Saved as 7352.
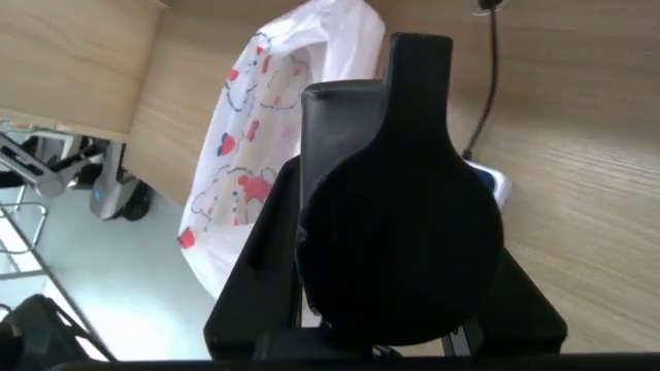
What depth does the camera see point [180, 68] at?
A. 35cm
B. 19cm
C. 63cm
C
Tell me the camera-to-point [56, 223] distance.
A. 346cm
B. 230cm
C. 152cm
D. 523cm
B
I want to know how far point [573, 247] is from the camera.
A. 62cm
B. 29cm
B
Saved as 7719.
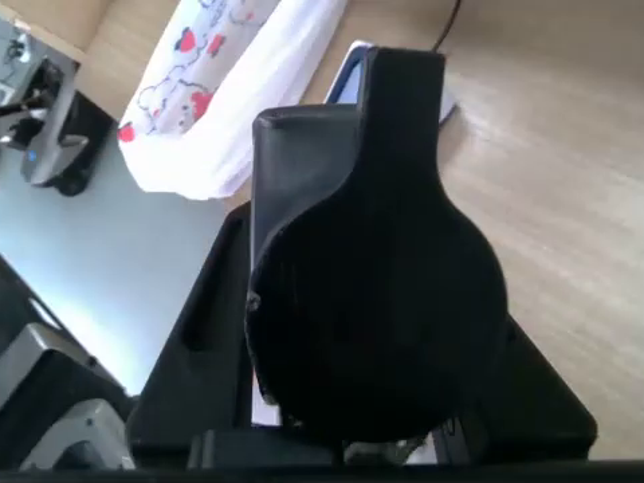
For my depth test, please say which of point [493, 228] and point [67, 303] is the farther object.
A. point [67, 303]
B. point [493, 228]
A
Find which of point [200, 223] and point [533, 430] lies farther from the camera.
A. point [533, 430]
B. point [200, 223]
B
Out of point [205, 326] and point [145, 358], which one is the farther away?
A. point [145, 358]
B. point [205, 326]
A
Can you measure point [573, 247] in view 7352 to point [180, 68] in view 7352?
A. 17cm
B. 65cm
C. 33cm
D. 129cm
B
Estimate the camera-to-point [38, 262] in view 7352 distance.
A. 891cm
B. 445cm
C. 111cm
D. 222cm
D
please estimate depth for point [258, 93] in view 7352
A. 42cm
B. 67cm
A
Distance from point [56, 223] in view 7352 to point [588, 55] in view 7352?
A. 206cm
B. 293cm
B
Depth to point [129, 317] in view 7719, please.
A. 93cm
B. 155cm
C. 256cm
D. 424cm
B
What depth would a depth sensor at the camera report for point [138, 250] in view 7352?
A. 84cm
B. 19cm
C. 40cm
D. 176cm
D
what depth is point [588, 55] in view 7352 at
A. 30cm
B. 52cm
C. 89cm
A
